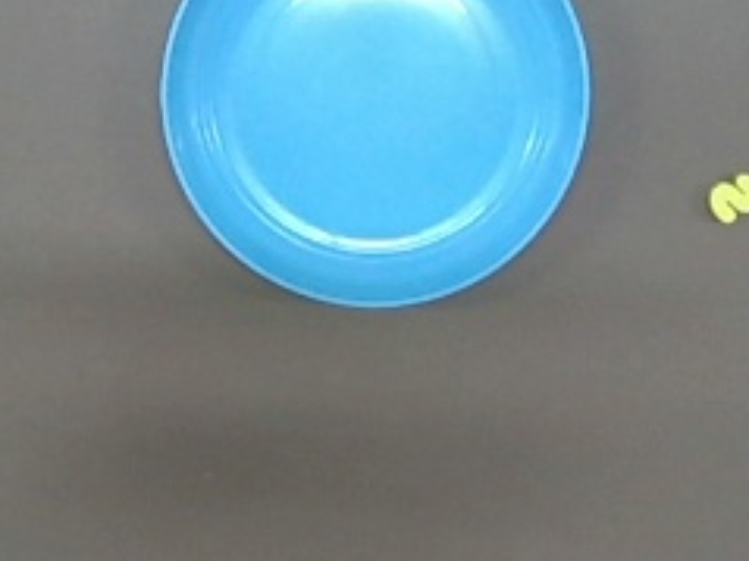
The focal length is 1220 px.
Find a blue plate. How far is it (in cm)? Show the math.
Position in the image: (374, 67)
Opposite edges: (164, 94), (587, 94)
Size in pixels = 587 - 164 = 423 px
Actual size: about 19.6 cm
Depth = focal length * actual size / size in pixels = 1220 * 19.6 / 423 = 56.5 cm
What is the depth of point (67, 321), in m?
0.607
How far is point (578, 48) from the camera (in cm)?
55.5
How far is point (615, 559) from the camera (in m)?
0.630
